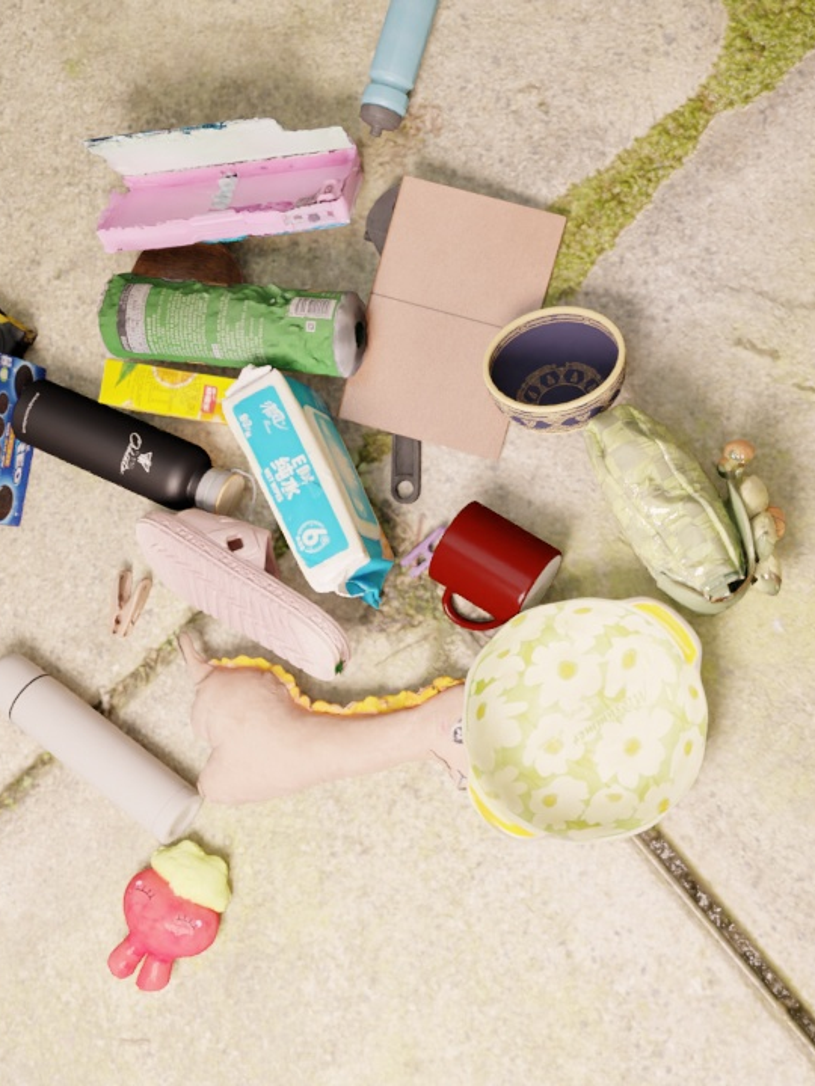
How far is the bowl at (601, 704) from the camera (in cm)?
108.8
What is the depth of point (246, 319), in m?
1.114
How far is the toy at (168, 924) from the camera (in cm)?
118.5
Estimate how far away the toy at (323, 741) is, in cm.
114.9
